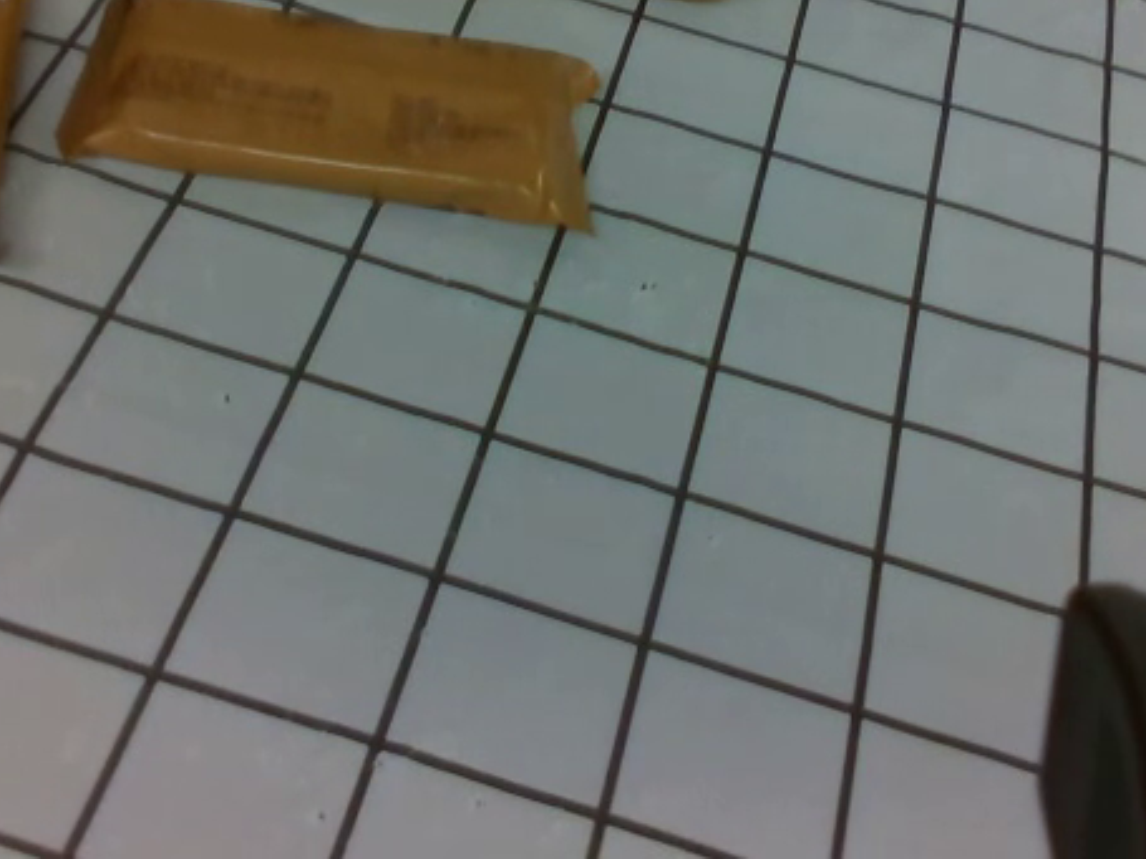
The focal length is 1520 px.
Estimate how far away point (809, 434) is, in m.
0.377
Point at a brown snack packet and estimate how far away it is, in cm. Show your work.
Location: (197, 84)
Opposite edges: (85, 70), (571, 139)
Size in pixels = √((571 − 85)² + (139 − 70)²) = 491 px
Real size ≈ 12.7 cm
Depth = focal length × real size / size in pixels = 1520 × 12.7 / 491 = 39.3 cm
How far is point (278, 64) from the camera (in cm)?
40.3
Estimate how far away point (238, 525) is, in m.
0.340
